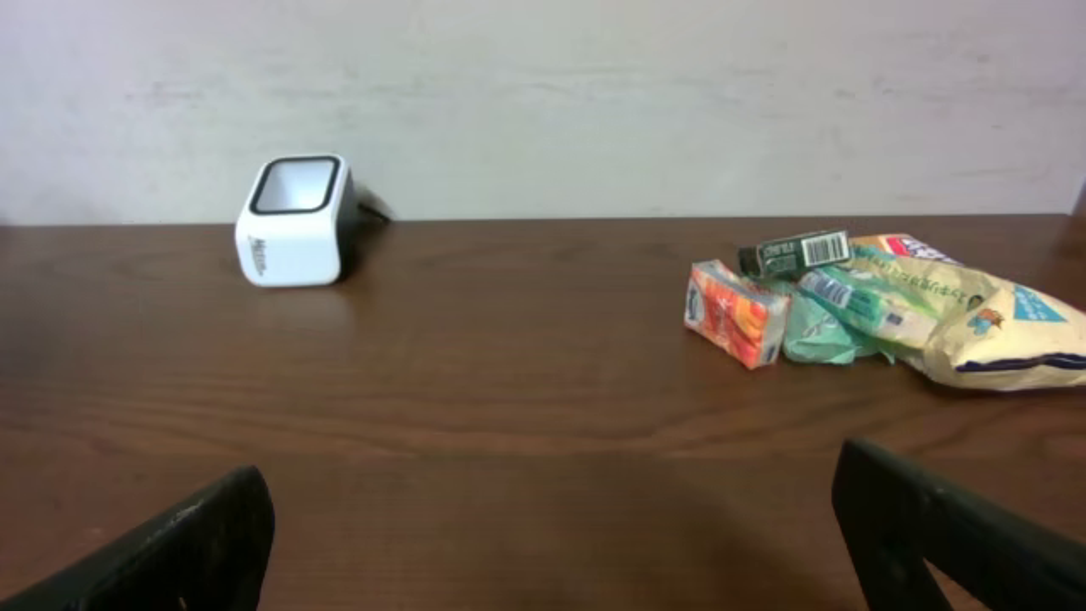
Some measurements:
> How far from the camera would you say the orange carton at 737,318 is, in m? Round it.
About 0.37 m
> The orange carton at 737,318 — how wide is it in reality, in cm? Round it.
About 5 cm
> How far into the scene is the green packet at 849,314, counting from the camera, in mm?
About 357 mm
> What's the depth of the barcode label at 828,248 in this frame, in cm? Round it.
About 38 cm
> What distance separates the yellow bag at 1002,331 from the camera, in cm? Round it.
About 30 cm
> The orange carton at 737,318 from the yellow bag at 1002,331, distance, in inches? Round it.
About 6 in
